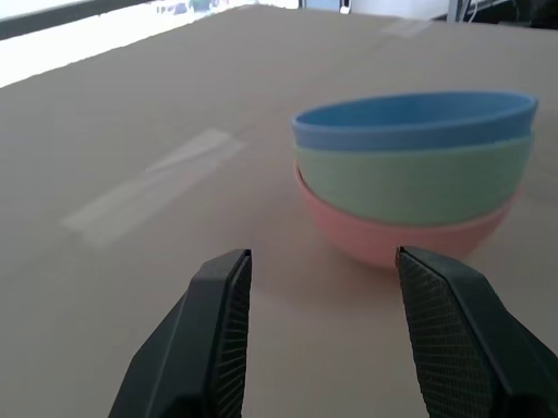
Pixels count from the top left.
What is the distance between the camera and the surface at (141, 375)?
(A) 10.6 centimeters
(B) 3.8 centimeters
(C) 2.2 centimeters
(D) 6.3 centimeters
(D) 6.3 centimeters

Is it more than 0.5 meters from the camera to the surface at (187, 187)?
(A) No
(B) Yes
(A) No

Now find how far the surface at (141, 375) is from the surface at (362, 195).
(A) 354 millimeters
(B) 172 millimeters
(B) 172 millimeters

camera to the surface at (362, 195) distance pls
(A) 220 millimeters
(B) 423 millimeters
(A) 220 millimeters

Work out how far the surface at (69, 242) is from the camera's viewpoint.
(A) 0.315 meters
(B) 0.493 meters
(A) 0.315 meters

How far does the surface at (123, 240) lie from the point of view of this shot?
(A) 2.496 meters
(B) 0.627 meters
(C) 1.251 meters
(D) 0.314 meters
(D) 0.314 meters

